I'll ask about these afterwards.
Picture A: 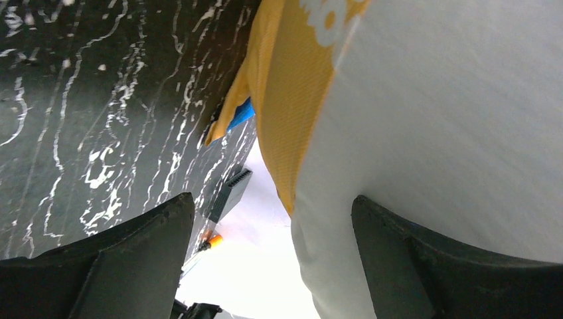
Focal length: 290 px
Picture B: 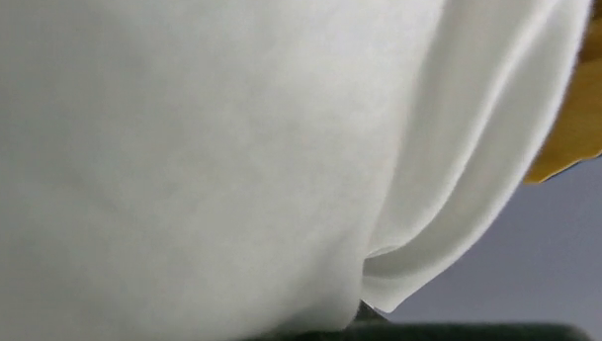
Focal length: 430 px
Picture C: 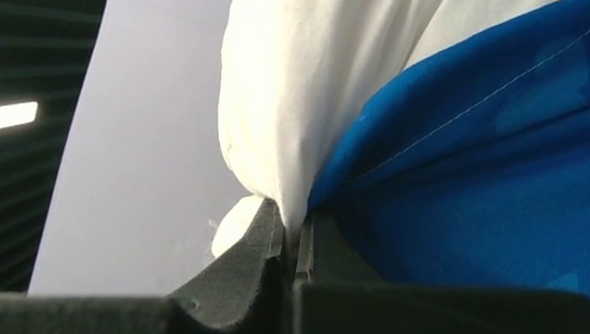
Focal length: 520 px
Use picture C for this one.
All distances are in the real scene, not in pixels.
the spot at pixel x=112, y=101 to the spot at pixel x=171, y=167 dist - 5.5 inches.
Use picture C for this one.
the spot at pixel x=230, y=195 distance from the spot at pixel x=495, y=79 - 26.6 inches.
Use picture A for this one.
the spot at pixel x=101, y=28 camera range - 7.0 inches.
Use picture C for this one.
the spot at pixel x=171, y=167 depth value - 32.2 inches.
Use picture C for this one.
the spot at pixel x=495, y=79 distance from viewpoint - 6.0 inches.
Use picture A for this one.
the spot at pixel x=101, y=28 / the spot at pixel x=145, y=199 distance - 8.4 inches.
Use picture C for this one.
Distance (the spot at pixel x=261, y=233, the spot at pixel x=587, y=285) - 4.2 inches.
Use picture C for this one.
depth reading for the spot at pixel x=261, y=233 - 4.4 inches.
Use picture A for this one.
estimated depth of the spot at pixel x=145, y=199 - 13.5 inches.
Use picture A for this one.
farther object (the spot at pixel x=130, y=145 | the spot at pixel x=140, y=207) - The spot at pixel x=140, y=207.
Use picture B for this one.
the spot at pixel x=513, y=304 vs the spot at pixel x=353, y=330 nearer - The spot at pixel x=353, y=330.
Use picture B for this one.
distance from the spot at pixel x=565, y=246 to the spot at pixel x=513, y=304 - 5.1 inches.
